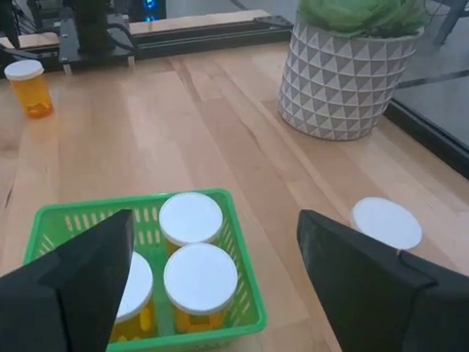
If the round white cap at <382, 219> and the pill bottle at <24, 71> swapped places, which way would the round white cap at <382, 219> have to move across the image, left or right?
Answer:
Left
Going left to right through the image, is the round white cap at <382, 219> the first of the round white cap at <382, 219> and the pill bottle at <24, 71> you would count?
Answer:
No
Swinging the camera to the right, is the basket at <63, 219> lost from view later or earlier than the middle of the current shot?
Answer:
Earlier
